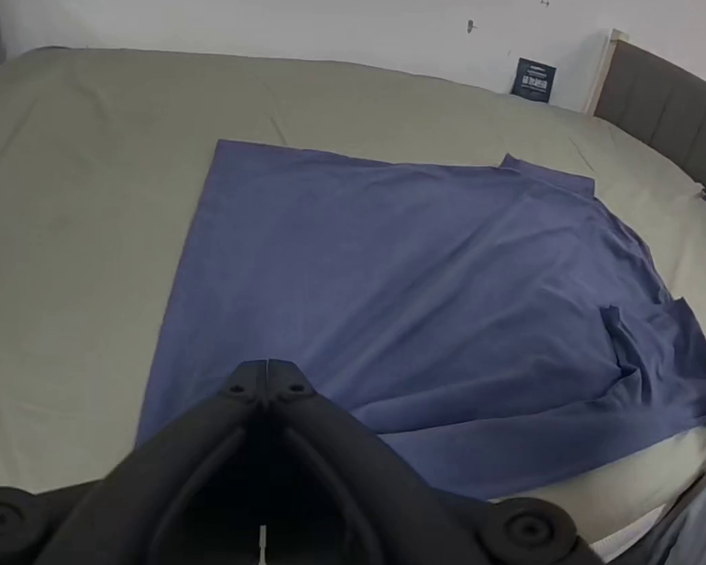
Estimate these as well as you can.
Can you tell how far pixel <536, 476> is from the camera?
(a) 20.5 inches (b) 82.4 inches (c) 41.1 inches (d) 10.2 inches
(d) 10.2 inches
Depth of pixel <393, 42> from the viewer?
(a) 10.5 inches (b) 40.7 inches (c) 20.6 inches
(b) 40.7 inches
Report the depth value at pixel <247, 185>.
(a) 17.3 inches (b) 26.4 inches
(a) 17.3 inches
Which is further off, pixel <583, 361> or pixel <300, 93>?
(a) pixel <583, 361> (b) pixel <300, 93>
(b) pixel <300, 93>
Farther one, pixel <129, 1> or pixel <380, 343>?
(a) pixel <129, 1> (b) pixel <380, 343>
(a) pixel <129, 1>
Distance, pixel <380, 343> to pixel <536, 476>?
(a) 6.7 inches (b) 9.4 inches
(a) 6.7 inches
